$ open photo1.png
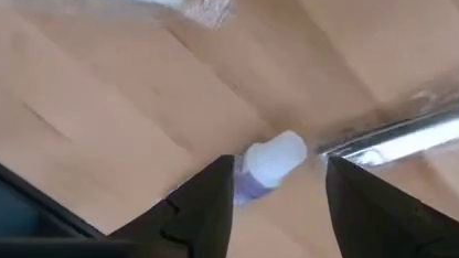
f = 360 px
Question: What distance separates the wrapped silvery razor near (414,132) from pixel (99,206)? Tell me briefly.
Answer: The wrapped silvery razor near (414,132) and pixel (99,206) are 18.9cm apart.

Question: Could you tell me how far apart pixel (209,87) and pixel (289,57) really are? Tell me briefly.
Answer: Between pixel (209,87) and pixel (289,57), the distance is 4.0cm.

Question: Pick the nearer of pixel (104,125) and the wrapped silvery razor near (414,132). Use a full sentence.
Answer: Of pixel (104,125) and the wrapped silvery razor near (414,132), the camera is closer to the wrapped silvery razor near (414,132).

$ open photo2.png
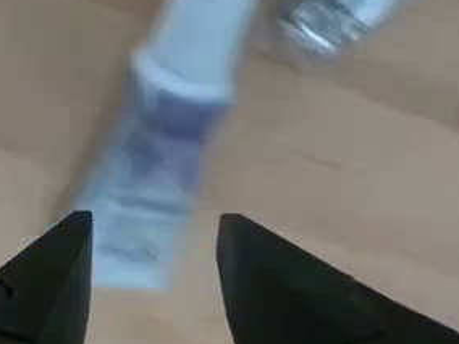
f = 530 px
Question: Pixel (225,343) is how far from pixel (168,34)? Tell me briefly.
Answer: Taking depth into account, pixel (168,34) and pixel (225,343) are 12.4cm apart.

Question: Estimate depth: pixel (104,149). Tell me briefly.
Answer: The z-distance from the camera to pixel (104,149) is 13.5cm.

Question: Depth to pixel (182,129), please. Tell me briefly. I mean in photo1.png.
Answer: Pixel (182,129) lies at roughly 18.6cm from the camera.

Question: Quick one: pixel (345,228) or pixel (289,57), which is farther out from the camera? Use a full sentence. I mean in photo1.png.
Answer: From the camera's viewpoint, the farther of pixel (289,57) and pixel (345,228) is pixel (289,57).

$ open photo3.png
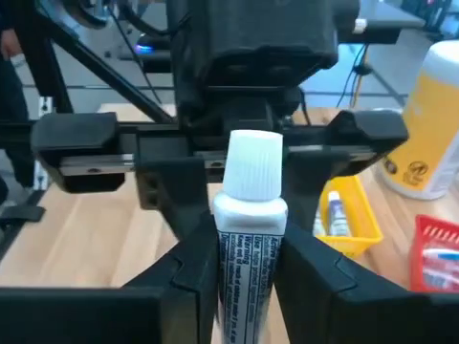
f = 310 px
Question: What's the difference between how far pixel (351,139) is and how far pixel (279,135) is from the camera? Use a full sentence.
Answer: The camera's distance to pixel (351,139) is greater than its distance to pixel (279,135) by 7.2cm.

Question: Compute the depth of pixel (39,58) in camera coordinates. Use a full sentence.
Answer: From where the picture was taken, pixel (39,58) is about 45.8cm away.

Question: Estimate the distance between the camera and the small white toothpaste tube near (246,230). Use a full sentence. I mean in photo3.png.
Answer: Looking through the camera, the small white toothpaste tube near (246,230) is about 8.8cm away.

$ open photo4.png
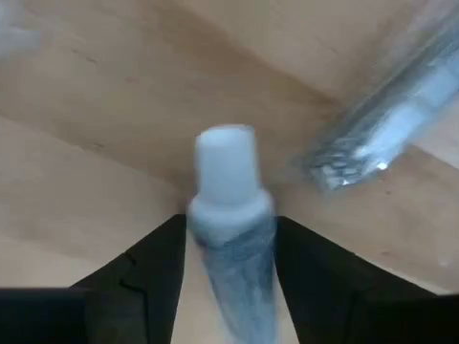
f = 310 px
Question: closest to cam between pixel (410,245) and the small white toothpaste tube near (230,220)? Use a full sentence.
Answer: Out of pixel (410,245) and the small white toothpaste tube near (230,220), closest to the camera is the small white toothpaste tube near (230,220).

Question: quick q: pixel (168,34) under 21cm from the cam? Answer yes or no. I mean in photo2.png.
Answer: Yes

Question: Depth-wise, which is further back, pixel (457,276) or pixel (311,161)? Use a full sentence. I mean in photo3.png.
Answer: Measured from the camera, the farther of pixel (457,276) and pixel (311,161) is pixel (457,276).

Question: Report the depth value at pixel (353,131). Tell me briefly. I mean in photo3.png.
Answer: The z-distance from the camera to pixel (353,131) is 15.9cm.

